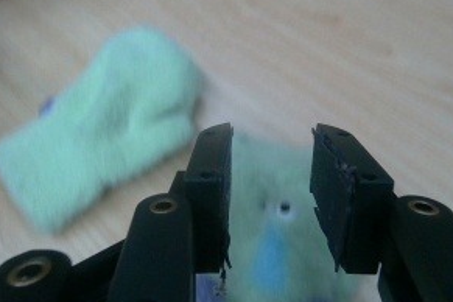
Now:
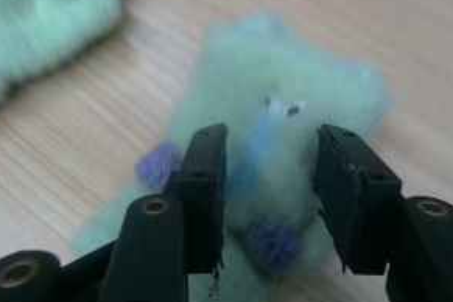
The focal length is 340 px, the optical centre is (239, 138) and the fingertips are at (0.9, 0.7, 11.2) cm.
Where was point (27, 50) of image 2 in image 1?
[121, 163]
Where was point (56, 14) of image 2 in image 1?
[144, 133]
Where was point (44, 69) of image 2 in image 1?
[132, 176]
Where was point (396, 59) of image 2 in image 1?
[422, 185]
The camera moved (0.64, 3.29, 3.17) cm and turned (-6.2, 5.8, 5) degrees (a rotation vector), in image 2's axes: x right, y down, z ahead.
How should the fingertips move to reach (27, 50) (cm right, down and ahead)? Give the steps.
In image 1: (121, 163)
Lens distortion: small
Corrected for the turn = (121, 163) rotated by (6.2, -5.8, -5) degrees = (83, 139)
Disparity in y = 139 − 50 = 89 px
Pixels from centre = 139 − 138 = 1 px
Depth = (focal length × move down − pixels from centre × move ahead) ÷ disparity = (340 × 3.29 − 1 × 3.17) ÷ 89 = (1118.6 − 3.17) ÷ 89 = 1115.43 ÷ 89 = 12.5 cm
Right of the camera = (x − centre x) × depth ÷ focal length = (27 − 239) × 12.5 ÷ 340 = -7.8 cm
Down from the camera = (y − centre y) × depth ÷ focal length = (50 − 138) × 12.5 ÷ 340 = -3.2 cm
Offset = (right, down, depth) − fingertips = (-7.8, -3.2, 12.5) − (0.9, 0.7, 11.2) = (-8.7, -3.9, 1.3) cm
Would the fingertips close on that exact spot? no
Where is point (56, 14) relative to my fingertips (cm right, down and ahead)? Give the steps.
In image 1: (144, 133)
Lens distortion: small
Corrected for the turn = (144, 133) rotated by (6.2, -5.8, -5) degrees = (103, 105)
Disparity in y = 105 − 14 = 91 px
Pixels from centre = 105 − 138 = -33 px
Depth = (focal length × move down − pixels from centre × move ahead) ÷ disparity = (340 × 3.29 − (-33) × 3.17) ÷ 91 = (1118.6 − (-104.61)) ÷ 91 = 1223.21 ÷ 91 = 13.4 cm
Right of the camera = (x − centre x) × depth ÷ focal length = (56 − 239) × 13.4 ÷ 340 = -7.2 cm
Down from the camera = (y − centre y) × depth ÷ focal length = (14 − 138) × 13.4 ÷ 340 = -4.9 cm
Offset = (right, down, depth) − fingertips = (-7.2, -4.9, 13.4) − (0.9, 0.7, 11.2) = (-8.1, -5.6, 2.2) cm
Would the fingertips close on that exact spot? no
